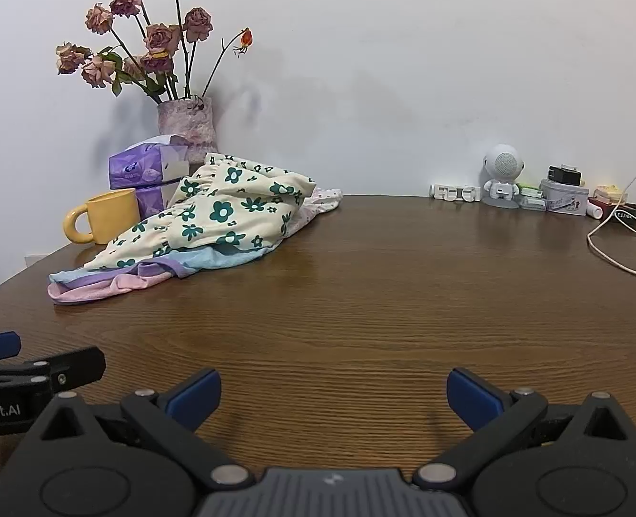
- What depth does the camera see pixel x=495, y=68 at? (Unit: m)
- about 0.62m
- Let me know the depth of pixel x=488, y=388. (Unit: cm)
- about 10cm
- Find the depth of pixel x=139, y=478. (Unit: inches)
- about 2in
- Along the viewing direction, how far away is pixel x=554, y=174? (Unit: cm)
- about 64cm
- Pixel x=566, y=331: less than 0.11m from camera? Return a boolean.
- false
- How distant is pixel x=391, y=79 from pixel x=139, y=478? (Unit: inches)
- about 31in
